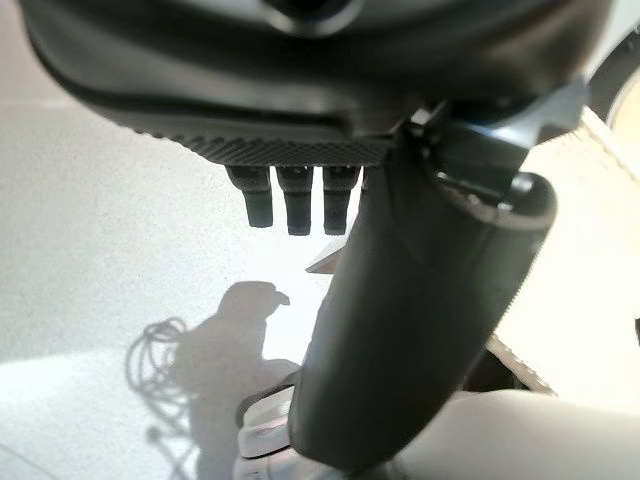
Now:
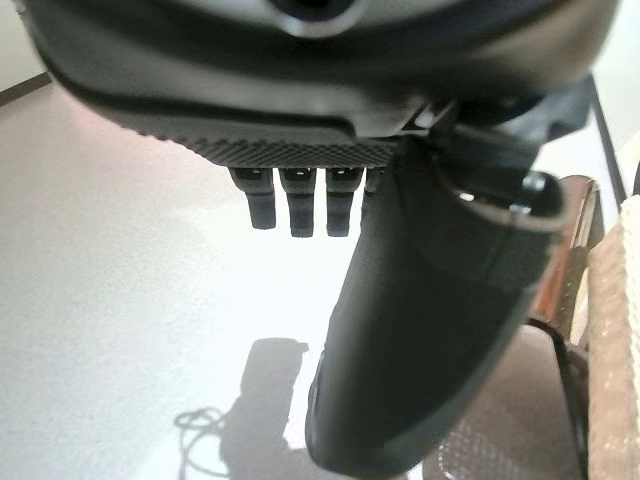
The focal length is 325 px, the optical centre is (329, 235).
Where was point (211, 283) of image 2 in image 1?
[149, 183]
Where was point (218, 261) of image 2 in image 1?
[157, 161]
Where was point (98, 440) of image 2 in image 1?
[34, 319]
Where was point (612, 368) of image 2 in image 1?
hidden
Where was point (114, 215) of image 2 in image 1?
[39, 102]
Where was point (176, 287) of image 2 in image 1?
[111, 184]
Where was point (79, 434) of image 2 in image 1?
[13, 313]
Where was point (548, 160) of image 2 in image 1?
hidden
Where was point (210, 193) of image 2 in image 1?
hidden
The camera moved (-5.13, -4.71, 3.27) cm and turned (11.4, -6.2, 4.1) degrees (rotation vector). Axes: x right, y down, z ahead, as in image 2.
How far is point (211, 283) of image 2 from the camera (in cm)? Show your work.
Match in image 1: (149, 183)
Lens distortion: small
With the camera's turn undone = (149, 183) rotated by (-11.4, 6.2, -4.1) degrees = (193, 260)
Disparity in y = 260 - 283 = -23 px
Pixels from centre = 260 - 235 = 25 px
Depth = (focal length * move down - pixels from centre * move ahead) / disparity = (325 * (-4.71) - 25 * 3.27) / (-23) = (-1530.75 - 81.75) / (-23) = -1612.5 / (-23) = 70.1 cm
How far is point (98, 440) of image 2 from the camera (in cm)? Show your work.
Match in image 1: (34, 319)
Lens distortion: small
With the camera's turn undone = (34, 319) rotated by (-11.4, 6.2, -4.1) degrees = (82, 402)
Disparity in y = 402 - 440 = -38 px
Pixels from centre = 402 - 235 = 167 px
Depth = (focal length * move down - pixels from centre * move ahead) / disparity = (325 * (-4.71) - 167 * 3.27) / (-38) = (-1530.75 - 546.09) / (-38) = -2076.84 / (-38) = 54.7 cm
